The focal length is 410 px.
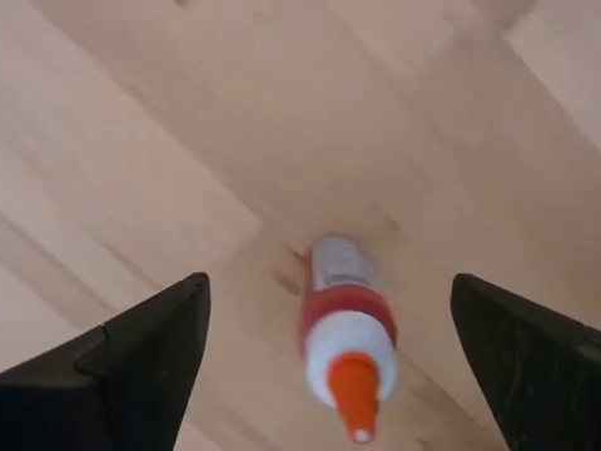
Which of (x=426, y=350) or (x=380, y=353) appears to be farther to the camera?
(x=426, y=350)

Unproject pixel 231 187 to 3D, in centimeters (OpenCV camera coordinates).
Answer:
(-3.5, -1.9, 20.5)

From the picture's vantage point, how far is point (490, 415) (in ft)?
0.75

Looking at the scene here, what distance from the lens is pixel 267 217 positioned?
8.19 inches

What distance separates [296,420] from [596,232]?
19.1 centimetres

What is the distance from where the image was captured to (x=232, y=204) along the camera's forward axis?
8.15 inches

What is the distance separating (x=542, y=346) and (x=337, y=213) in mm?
140

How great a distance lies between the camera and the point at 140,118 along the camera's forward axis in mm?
199

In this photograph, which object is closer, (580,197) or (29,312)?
(580,197)

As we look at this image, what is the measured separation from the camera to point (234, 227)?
210 mm

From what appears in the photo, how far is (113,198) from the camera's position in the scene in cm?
20.9

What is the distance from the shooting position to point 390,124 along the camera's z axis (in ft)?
0.64

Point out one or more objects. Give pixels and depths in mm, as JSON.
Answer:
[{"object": "red bottle", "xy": [339, 328], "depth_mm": 131}]

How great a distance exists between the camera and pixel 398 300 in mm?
215

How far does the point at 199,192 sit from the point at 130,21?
85 mm

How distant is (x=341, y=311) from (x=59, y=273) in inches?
6.49

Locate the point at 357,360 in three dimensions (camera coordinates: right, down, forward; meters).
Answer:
(0.017, 0.041, 0.122)
